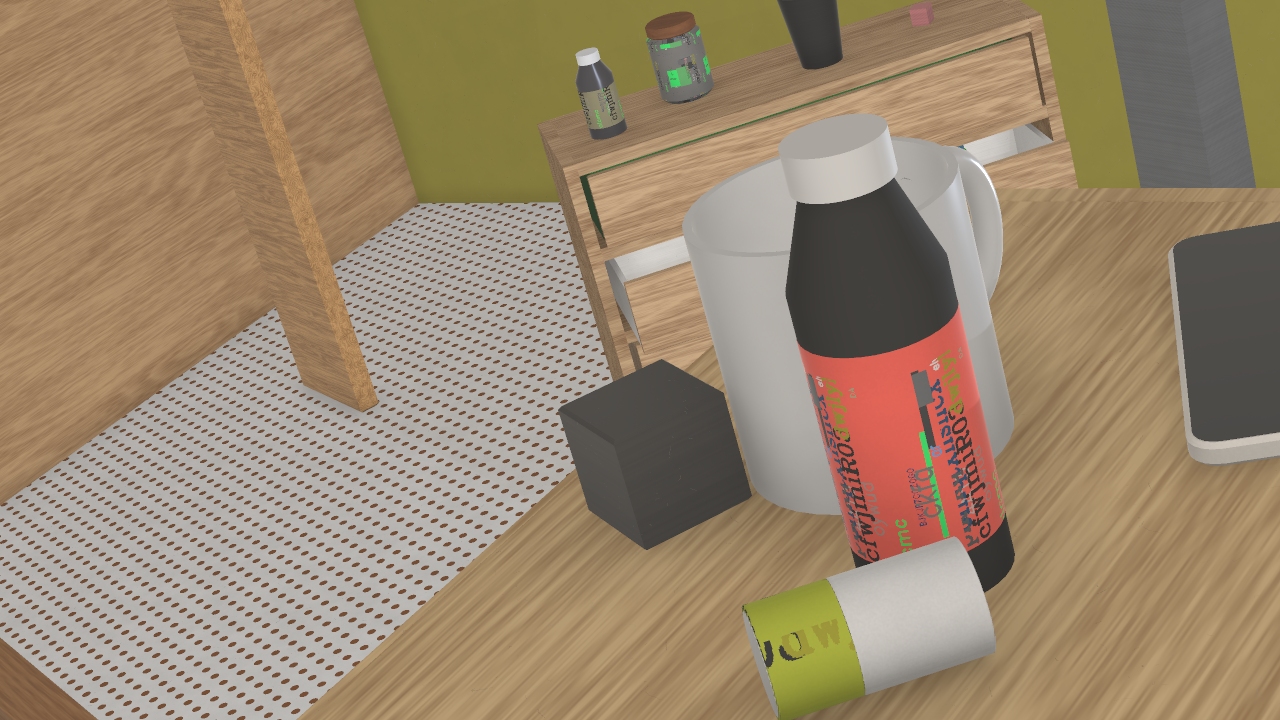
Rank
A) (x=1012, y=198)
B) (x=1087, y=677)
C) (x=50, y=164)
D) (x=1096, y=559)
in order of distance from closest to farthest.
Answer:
1. (x=1087, y=677)
2. (x=1096, y=559)
3. (x=1012, y=198)
4. (x=50, y=164)

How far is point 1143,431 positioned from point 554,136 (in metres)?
2.502

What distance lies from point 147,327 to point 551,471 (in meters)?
1.073

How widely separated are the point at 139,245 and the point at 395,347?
0.517 m

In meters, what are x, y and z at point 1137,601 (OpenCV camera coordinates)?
(0.136, 0.066, 0.655)

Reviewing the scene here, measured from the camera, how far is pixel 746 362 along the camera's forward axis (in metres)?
0.733

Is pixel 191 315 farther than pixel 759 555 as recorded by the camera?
Yes

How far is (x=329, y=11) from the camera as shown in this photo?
481.7 cm

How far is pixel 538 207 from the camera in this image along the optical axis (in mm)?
4843

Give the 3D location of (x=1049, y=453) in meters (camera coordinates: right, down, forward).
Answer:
(0.126, 0.029, 0.742)

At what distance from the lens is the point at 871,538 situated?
2.216ft

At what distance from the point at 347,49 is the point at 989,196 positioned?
4.170m

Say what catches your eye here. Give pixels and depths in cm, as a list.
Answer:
- battery [869,628]: 63.0 cm

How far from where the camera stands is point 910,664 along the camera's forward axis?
0.634 m

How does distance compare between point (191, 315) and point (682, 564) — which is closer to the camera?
point (682, 564)

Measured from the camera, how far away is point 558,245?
15.165ft

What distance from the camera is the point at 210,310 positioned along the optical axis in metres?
4.582

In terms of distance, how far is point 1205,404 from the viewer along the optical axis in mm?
727
